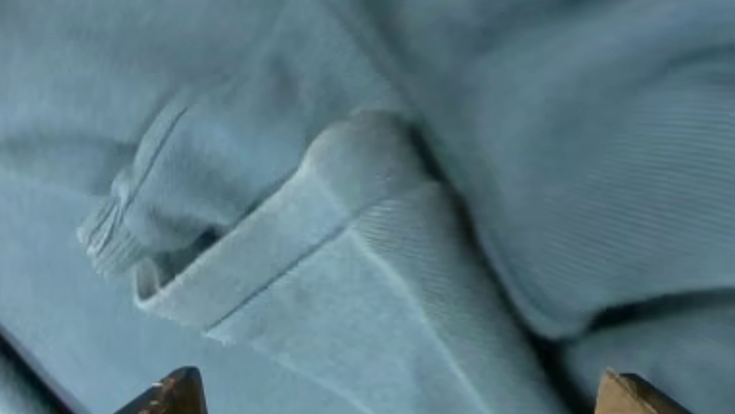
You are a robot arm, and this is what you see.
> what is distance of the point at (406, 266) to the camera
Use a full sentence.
The estimated depth of the point at (406, 266) from the camera is 15.2 cm.
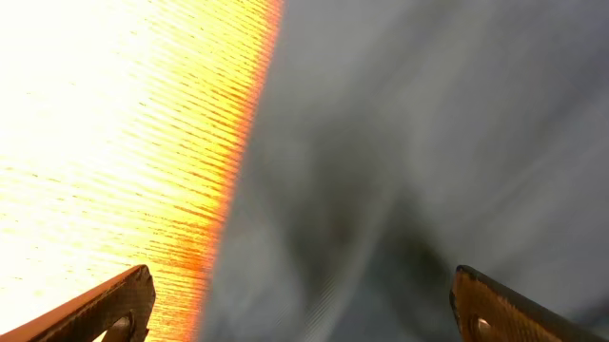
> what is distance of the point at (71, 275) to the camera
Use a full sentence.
The estimated depth of the point at (71, 275) from the camera is 11.5 cm.
